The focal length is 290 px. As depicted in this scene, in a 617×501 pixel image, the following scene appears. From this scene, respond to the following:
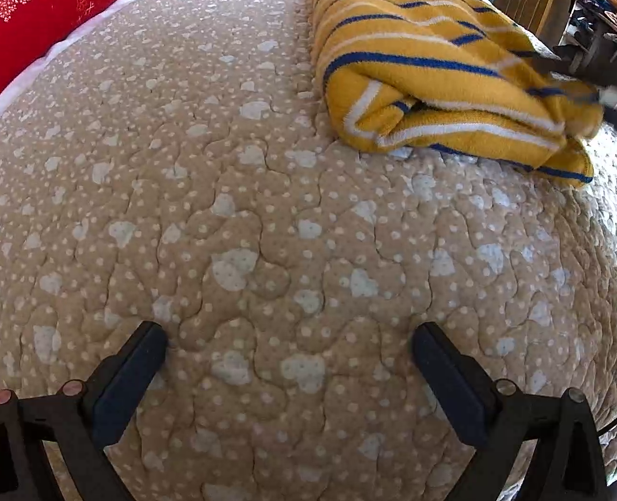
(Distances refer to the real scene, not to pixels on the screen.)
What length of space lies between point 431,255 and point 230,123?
12.2cm

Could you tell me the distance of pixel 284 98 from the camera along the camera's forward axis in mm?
157

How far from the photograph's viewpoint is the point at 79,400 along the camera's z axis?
0.172 feet

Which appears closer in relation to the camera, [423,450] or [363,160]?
[423,450]

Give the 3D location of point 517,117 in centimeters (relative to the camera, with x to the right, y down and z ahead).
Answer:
(10.9, -6.6, 11.1)

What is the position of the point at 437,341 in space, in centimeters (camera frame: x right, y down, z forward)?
(4.3, 3.1, 8.8)

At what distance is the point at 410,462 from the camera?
0.08 metres

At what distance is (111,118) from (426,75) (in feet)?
0.63

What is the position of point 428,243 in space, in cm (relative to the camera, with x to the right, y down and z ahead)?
(5.0, -0.3, 11.6)

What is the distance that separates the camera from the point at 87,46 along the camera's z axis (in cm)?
22.6

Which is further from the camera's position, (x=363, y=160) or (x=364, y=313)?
(x=363, y=160)

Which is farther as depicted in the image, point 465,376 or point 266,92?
point 266,92

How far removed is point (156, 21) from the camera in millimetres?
247

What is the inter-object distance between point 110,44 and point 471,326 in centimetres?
41.7

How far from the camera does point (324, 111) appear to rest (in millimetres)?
152

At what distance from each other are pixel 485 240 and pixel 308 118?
11.0 centimetres

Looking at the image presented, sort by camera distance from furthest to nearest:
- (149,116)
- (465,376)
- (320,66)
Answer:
1. (149,116)
2. (320,66)
3. (465,376)

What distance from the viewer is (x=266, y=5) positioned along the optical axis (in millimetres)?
255

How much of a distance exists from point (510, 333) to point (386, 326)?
59 mm

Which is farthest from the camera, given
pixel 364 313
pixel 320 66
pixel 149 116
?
pixel 149 116

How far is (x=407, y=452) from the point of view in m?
0.09

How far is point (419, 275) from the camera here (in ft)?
0.36

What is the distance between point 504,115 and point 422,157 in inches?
2.07
